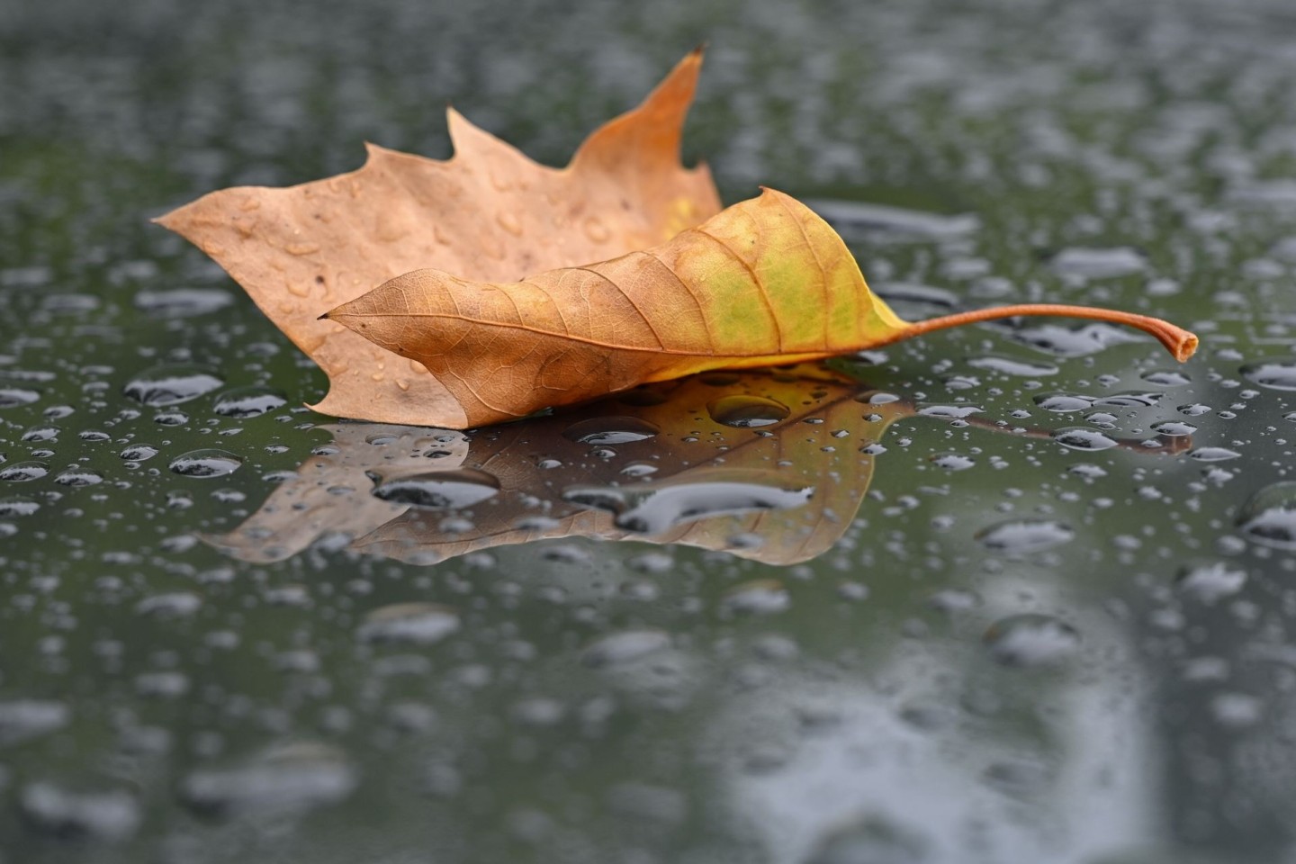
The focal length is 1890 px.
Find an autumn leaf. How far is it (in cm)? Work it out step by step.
Location: (550, 277)
Endpoints: (168, 223), (1195, 339)
Span in pixels = √((1195 − 168)² + (339 − 223)²) = 1034 px
Physical span ≈ 13.9 cm
Distance from the camera = focal length × physical span / span in pixels = 1890 × 13.9 / 1034 = 25.4 cm
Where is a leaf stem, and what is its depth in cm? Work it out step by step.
Location: (1110, 316)
Endpoints: (881, 342), (1195, 337)
Span in pixels = √((1195 − 881)² + (342 − 337)²) = 314 px
Physical span ≈ 4.2 cm
Distance from the camera = focal length × physical span / span in pixels = 1890 × 4.2 / 314 = 25.3 cm
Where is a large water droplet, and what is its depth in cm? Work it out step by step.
Location: (273, 784)
Endpoints: (180, 796), (355, 772)
Span in pixels = √((355 − 180)² + (796 − 772)²) = 177 px
Physical span ≈ 1.7 cm
Distance from the camera = focal length × physical span / span in pixels = 1890 × 1.7 / 177 = 18.2 cm
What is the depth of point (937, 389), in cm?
25.8
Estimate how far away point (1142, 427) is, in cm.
24.1
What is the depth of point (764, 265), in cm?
25.0
